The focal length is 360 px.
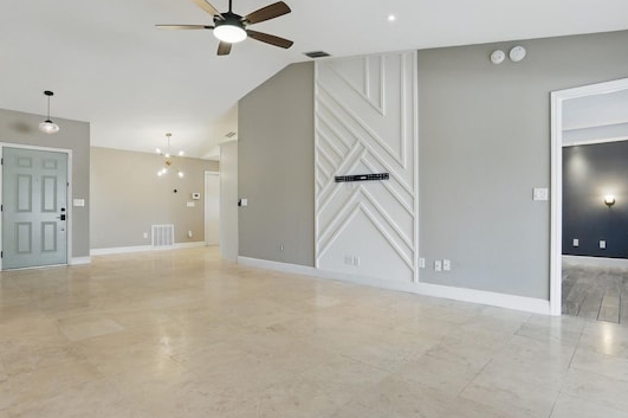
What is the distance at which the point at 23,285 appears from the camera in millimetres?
5248

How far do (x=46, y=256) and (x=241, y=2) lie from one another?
242 inches

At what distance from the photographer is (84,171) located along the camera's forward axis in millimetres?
7379

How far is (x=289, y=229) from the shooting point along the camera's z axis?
6291 millimetres

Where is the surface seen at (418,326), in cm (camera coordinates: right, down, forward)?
(101, 113, 343)

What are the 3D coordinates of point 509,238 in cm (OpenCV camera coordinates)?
(224, 34, 405)

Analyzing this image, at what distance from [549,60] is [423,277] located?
2857 mm

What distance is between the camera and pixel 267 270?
6.46 metres

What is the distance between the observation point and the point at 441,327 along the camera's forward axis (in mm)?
3395

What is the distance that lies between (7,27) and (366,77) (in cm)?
449

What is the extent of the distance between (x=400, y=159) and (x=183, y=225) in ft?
24.1

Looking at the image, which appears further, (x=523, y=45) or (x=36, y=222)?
(x=36, y=222)

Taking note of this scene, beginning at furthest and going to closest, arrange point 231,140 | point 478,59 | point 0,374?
1. point 231,140
2. point 478,59
3. point 0,374

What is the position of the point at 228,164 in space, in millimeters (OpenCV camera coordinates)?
(-1831, -974, 7802)

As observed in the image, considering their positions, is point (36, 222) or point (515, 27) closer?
point (515, 27)

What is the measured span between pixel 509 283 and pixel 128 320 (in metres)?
4.12

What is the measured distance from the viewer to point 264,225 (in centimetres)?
672

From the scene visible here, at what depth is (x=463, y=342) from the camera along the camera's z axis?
3008 mm

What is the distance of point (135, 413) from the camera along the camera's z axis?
1.98 metres

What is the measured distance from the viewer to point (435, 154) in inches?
180

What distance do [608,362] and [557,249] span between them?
137 centimetres

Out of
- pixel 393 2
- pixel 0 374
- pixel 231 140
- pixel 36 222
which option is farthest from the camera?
pixel 231 140

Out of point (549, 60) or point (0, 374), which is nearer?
point (0, 374)
